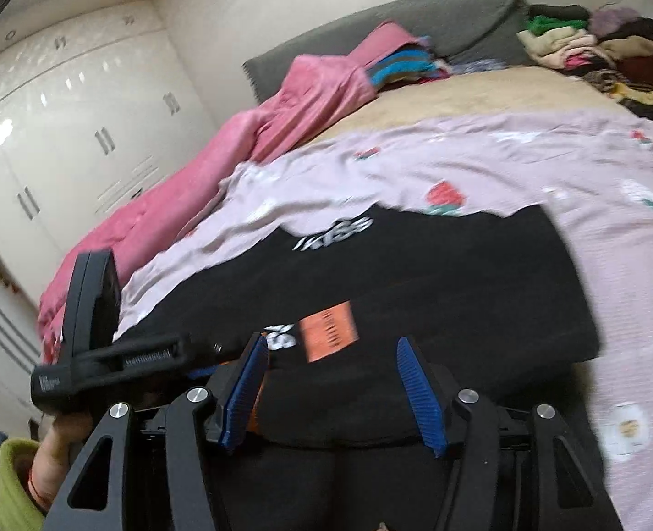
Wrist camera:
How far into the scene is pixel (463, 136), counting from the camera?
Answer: 43.4 centimeters
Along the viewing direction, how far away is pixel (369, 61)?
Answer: 128.0 centimeters
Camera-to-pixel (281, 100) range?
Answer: 124.9 centimeters
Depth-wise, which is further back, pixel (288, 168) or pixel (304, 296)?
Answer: pixel (288, 168)
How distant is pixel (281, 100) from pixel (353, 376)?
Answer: 143.4 centimeters
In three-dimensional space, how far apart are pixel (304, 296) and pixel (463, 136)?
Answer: 41.6 centimeters
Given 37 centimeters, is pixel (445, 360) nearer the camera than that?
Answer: yes
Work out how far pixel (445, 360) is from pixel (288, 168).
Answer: 63.0 centimeters
